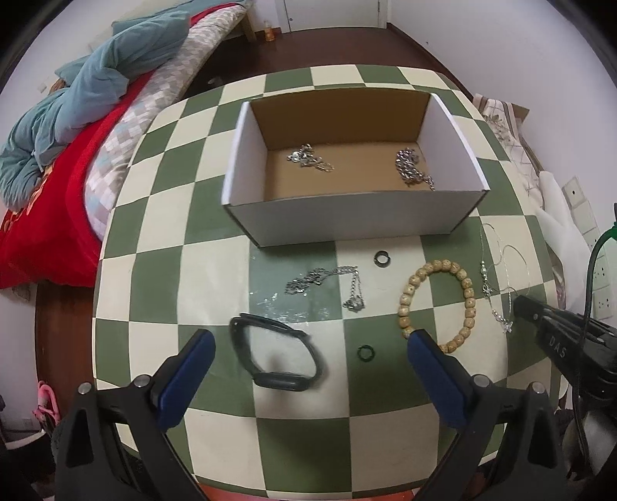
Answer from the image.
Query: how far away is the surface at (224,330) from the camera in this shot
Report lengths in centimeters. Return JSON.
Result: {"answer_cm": 18.6}
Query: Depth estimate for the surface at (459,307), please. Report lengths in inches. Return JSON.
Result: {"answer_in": 6.7}
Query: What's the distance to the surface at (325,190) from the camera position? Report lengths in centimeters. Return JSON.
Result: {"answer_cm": 21.5}
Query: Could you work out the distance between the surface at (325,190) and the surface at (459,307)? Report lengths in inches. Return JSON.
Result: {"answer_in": 6.4}
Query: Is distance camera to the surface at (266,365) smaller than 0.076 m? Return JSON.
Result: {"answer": false}
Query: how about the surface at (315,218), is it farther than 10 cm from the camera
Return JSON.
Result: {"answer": true}
